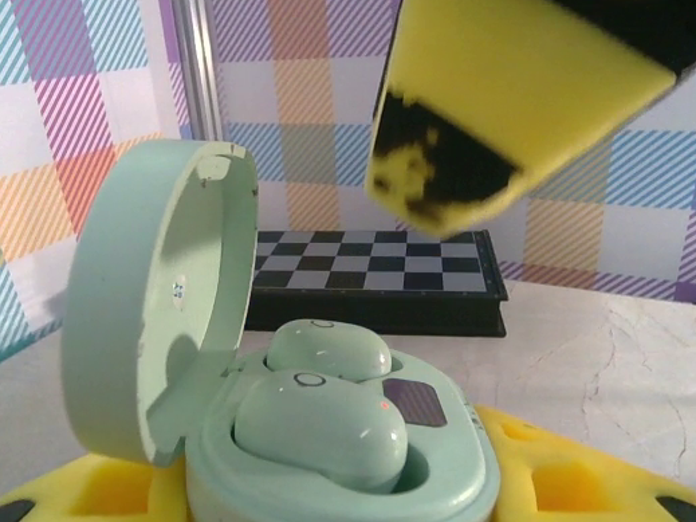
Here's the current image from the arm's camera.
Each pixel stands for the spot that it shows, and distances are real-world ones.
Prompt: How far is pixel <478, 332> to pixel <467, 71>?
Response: 44.9 cm

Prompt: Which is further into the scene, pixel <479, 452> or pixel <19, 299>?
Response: pixel <19, 299>

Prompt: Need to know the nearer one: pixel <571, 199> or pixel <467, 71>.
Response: pixel <467, 71>

